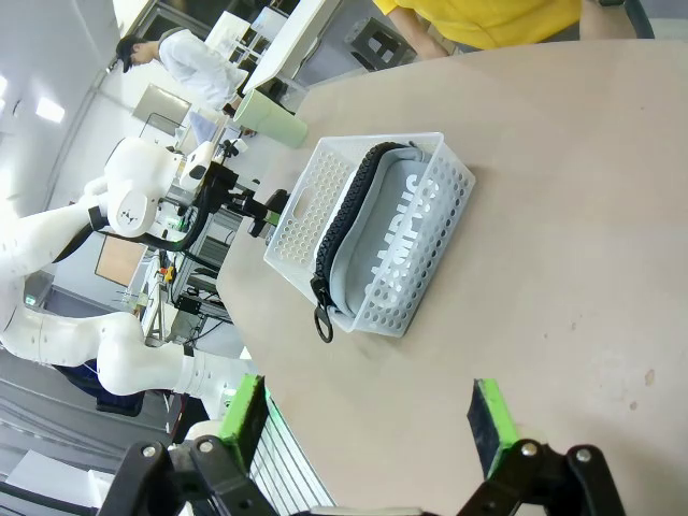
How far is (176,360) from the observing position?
799 mm

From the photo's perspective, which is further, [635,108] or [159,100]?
[159,100]

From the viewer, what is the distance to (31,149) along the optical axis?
2874mm

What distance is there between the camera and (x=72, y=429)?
251.7 cm

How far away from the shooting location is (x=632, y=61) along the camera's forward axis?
0.269m

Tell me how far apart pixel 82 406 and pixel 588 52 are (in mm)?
3829

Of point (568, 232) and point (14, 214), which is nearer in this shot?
point (568, 232)

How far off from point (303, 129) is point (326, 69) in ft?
8.239

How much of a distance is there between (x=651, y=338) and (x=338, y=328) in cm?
37.5

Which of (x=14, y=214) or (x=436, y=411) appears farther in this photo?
(x=14, y=214)

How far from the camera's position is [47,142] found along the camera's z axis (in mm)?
3091

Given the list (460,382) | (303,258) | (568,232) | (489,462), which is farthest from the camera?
(303,258)

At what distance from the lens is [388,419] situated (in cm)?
38.1

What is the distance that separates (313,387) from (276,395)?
0.102 metres

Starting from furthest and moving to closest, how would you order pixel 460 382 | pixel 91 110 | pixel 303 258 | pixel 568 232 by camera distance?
pixel 91 110, pixel 303 258, pixel 460 382, pixel 568 232

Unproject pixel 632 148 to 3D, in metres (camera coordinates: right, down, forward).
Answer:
(0.245, -0.100, 0.257)

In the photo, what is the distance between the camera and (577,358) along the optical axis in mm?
251

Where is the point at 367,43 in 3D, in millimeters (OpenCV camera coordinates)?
(133, -1327, 2068)

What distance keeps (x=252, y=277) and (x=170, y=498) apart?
0.747 m

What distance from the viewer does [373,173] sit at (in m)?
0.393

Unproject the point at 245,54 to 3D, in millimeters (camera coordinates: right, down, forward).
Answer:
(-937, -1996, 3227)

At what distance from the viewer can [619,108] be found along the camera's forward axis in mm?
276

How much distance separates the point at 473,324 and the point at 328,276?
14.6 centimetres
